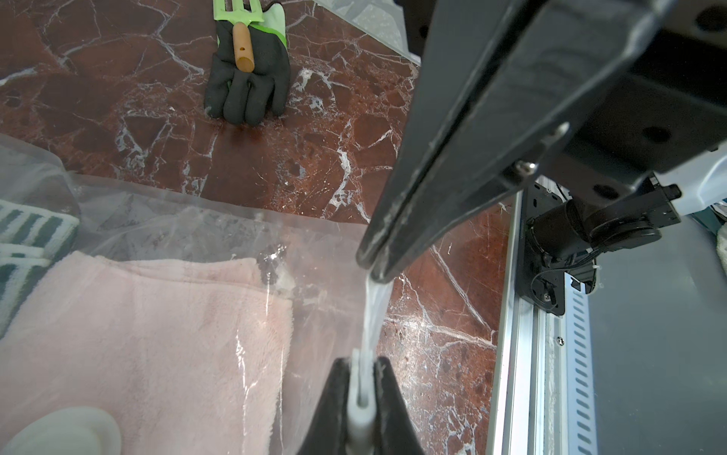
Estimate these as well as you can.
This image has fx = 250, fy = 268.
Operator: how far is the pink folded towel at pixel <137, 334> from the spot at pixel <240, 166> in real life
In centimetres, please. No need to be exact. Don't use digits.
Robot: eighteen centimetres
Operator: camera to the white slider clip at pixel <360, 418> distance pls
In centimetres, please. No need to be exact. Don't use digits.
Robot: seven centimetres
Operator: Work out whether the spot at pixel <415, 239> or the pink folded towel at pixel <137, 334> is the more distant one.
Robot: the pink folded towel at pixel <137, 334>
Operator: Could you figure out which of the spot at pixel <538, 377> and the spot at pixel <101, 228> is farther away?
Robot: the spot at pixel <538, 377>
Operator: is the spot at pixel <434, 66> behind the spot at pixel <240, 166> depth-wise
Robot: no
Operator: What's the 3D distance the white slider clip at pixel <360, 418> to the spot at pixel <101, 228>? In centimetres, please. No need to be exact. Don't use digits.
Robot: twenty-nine centimetres
